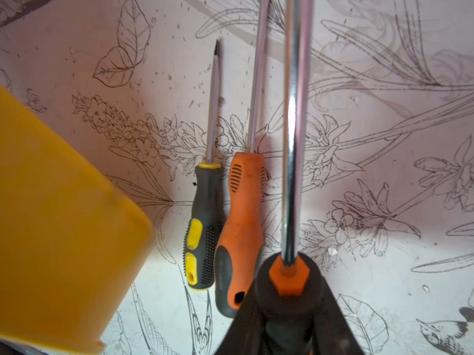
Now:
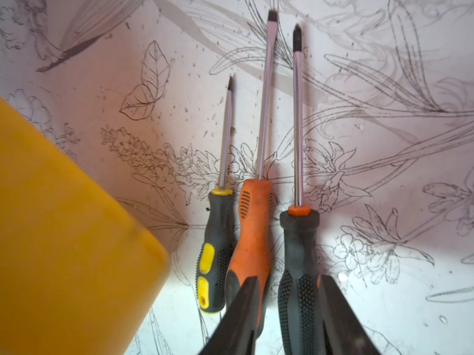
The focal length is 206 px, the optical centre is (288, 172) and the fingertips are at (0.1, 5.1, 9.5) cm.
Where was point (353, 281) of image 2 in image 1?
[342, 254]
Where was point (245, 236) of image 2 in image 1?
[236, 210]
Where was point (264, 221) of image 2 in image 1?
[256, 195]
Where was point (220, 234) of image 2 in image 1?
[208, 209]
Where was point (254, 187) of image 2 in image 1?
[246, 159]
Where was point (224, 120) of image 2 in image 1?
[210, 89]
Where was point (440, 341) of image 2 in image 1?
[421, 308]
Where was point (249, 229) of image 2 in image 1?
[240, 203]
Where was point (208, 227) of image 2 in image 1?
[195, 202]
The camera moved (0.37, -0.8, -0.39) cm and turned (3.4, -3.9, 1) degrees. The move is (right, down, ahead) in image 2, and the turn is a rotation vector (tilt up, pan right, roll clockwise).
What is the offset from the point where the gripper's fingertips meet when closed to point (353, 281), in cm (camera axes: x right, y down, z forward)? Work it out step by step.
Same point in image 1: (342, 254)
Lens distortion: small, but non-square pixels can throw off triangulation
Depth by eye ≈ 13.5 cm
Right of the camera ≈ 4.3 cm
Down from the camera ≈ 6.7 cm
Offset = (right, down, depth) - fingertips = (4.3, 6.7, 13.5) - (0.1, 5.1, 9.5) = (4.2, 1.6, 4.0) cm
Is that point where the fingertips would close? no
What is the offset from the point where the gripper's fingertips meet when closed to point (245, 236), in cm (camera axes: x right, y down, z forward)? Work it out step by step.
Same point in image 1: (236, 210)
Lens distortion: small, but non-square pixels can throw off triangulation
Depth by eye ≈ 13.0 cm
Right of the camera ≈ -2.7 cm
Down from the camera ≈ 3.8 cm
Offset = (right, down, depth) - fingertips = (-2.7, 3.8, 13.0) - (0.1, 5.1, 9.5) = (-2.8, -1.3, 3.5) cm
Is that point where the fingertips would close? no
